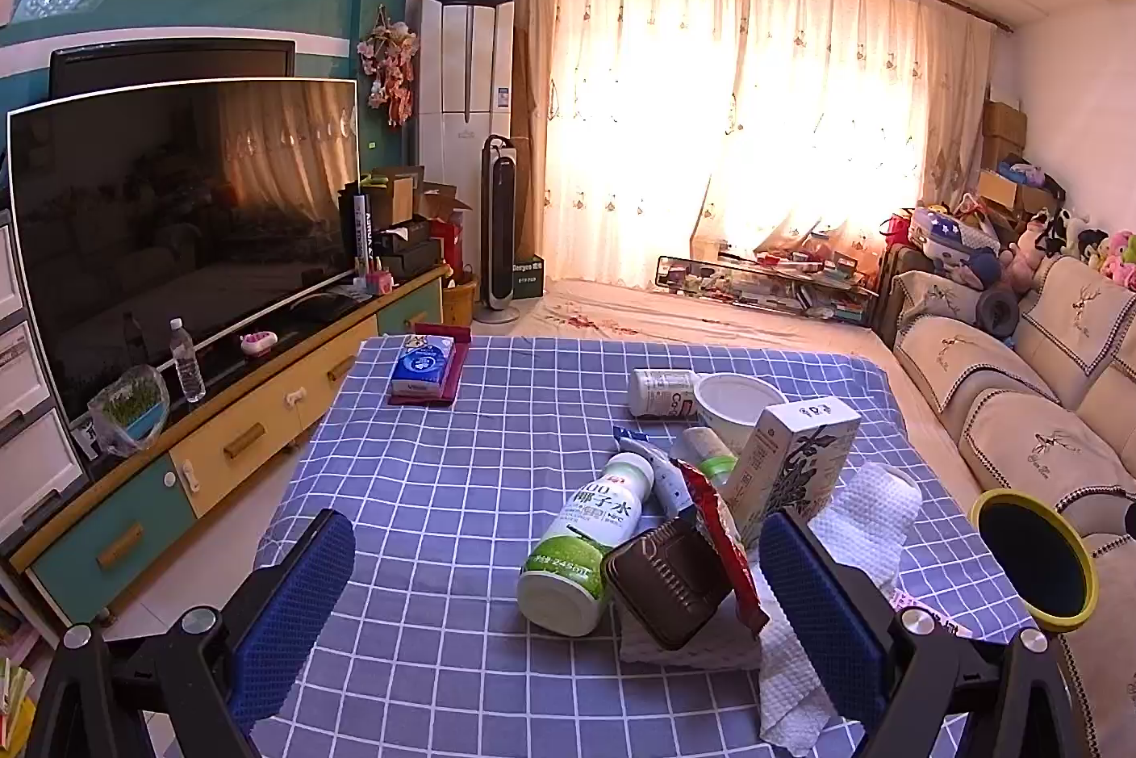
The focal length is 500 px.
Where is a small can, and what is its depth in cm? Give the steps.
Position in the image: (661, 393)
Edge pixels: (627, 392), (694, 395)
Apparent span = sqrt((694 - 627)**2 + (395 - 392)**2) = 67 px
True span ~ 6.7 cm
Depth = focal length * true span / apparent span = 500 * 6.7 / 67 = 50.0 cm
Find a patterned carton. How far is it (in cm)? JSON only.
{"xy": [791, 466], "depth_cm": 28.5}
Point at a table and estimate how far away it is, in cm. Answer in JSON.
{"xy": [409, 736], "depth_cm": 20.9}
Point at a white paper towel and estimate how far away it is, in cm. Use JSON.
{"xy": [871, 517], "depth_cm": 25.6}
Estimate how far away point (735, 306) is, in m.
2.503
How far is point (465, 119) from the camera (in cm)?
234.5
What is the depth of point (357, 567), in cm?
31.2
